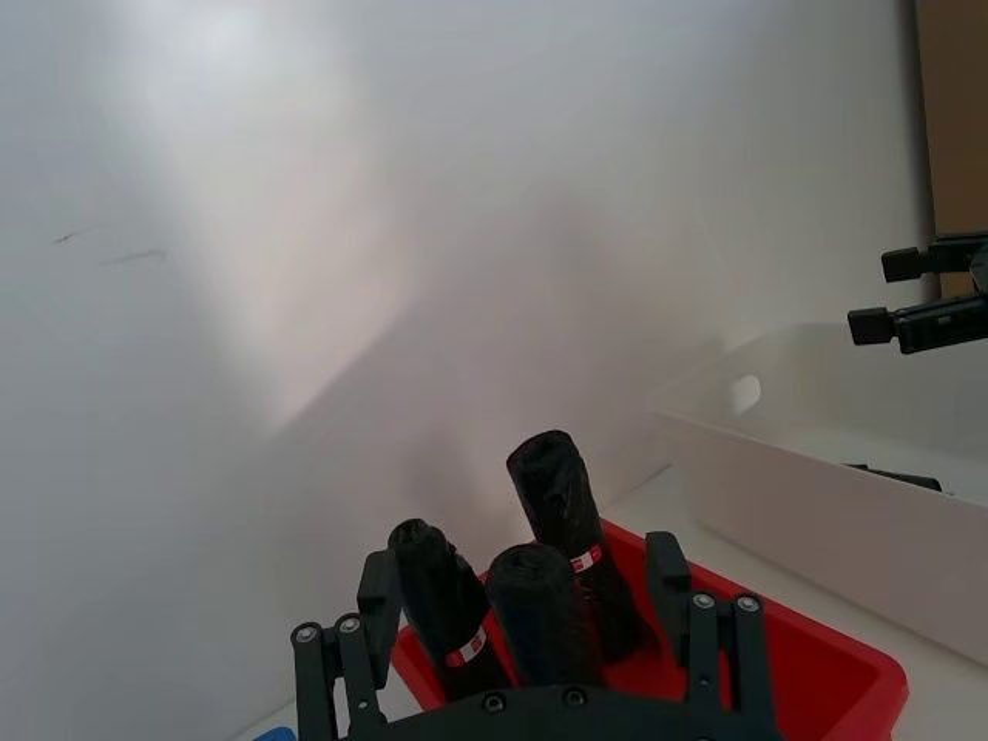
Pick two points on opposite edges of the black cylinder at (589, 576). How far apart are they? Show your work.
True size ≈ 15.7 cm
Edges: (534, 438), (622, 657)
Apparent size = √((622 - 534)² + (657 - 438)²) = 236 px
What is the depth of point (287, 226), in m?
0.442
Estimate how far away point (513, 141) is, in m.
0.514
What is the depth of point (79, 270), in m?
0.387
